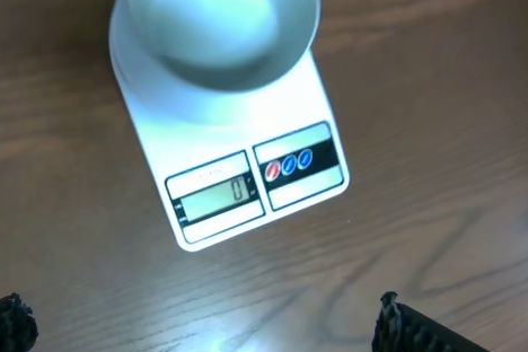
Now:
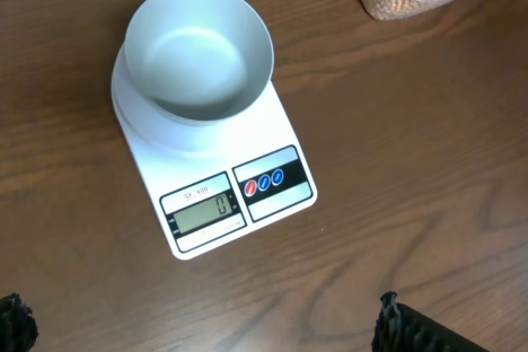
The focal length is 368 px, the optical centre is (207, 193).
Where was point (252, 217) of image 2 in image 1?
[272, 205]
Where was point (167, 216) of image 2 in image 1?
[173, 200]
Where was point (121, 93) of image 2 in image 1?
[121, 45]
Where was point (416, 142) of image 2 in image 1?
[466, 123]
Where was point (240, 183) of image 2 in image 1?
[261, 164]
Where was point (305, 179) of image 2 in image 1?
[336, 163]
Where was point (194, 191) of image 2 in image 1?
[206, 172]
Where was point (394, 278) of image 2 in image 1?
[423, 277]
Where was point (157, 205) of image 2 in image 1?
[161, 188]
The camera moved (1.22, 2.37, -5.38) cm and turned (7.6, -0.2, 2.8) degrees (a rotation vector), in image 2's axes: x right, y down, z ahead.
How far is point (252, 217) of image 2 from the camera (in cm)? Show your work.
Match in image 1: (272, 205)
Lens distortion: small
Without the rotation = (272, 205) rotated by (-7.6, 0.2, -2.8) degrees = (276, 251)
Parallax in y = 251 - 217 = 34 px
Pixels from centre = 251 - 193 = 58 px
Depth = (focal length * move down - pixels from centre * move ahead) / parallax = (368 * 2.37 - 58 * (-5.38)) / 34 = (872.16 - (-312.04)) / 34 = 1184.2 / 34 = 34.8 cm
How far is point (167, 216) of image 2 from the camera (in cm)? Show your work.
Match in image 1: (173, 200)
Lens distortion: small
Without the rotation = (173, 200) rotated by (-7.6, 0.2, -2.8) degrees = (175, 251)
Parallax in y = 251 - 216 = 35 px
Pixels from centre = 251 - 193 = 58 px
Depth = (focal length * move down - pixels from centre * move ahead) / parallax = (368 * 2.37 - 58 * (-5.38)) / 35 = (872.16 - (-312.04)) / 35 = 1184.2 / 35 = 33.8 cm
